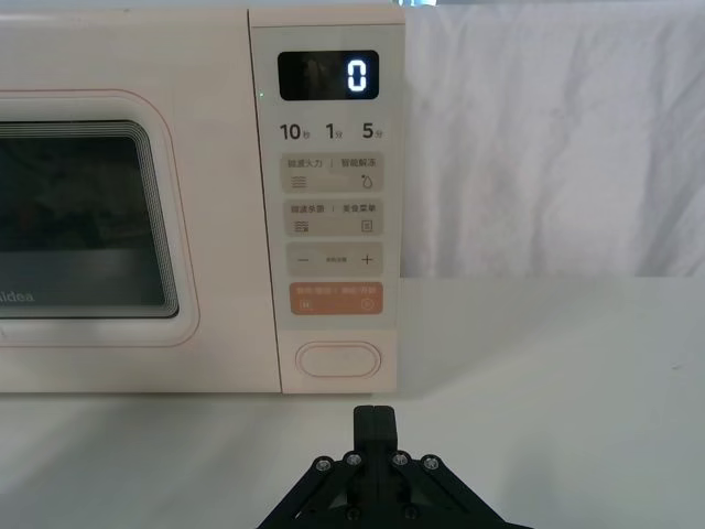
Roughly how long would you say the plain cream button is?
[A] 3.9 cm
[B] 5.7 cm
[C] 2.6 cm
[B] 5.7 cm
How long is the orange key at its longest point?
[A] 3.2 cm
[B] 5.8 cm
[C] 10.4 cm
[B] 5.8 cm
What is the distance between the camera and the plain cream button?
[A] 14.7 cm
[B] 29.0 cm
[B] 29.0 cm
